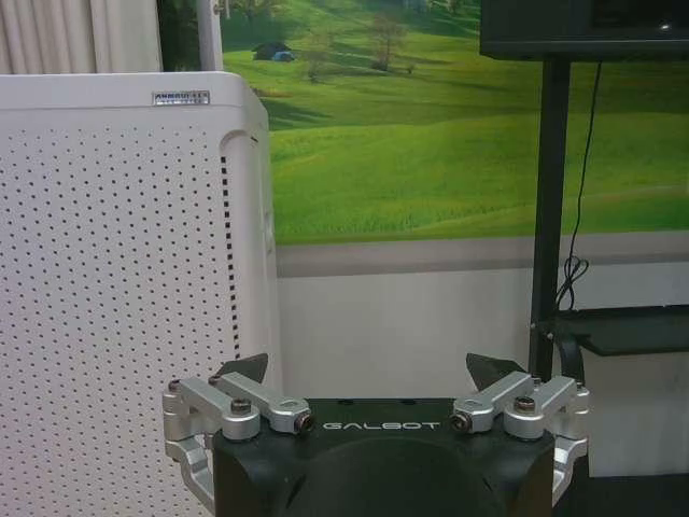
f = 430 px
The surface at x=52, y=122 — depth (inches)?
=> 20.7 inches
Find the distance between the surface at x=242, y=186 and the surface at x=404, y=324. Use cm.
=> 69.4 centimeters
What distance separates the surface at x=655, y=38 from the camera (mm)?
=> 791 millimeters
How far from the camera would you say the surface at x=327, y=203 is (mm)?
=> 1077 millimeters
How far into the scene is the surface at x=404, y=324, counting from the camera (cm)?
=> 114.0 centimeters
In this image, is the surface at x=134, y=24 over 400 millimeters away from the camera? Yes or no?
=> yes
